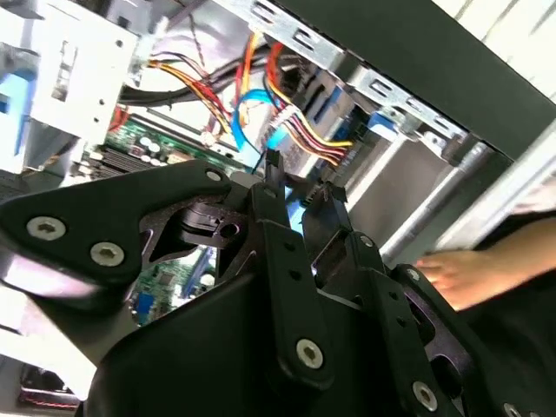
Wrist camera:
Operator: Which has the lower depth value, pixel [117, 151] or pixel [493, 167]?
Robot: pixel [493, 167]
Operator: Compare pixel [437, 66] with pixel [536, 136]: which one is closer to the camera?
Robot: pixel [437, 66]
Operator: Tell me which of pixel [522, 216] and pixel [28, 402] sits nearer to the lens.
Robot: pixel [28, 402]
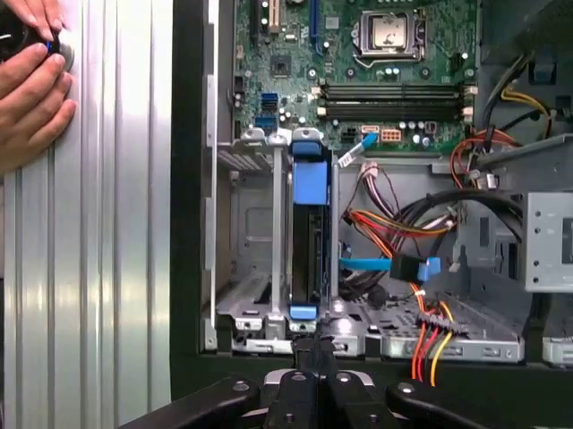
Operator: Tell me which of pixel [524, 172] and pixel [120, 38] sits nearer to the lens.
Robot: pixel [524, 172]
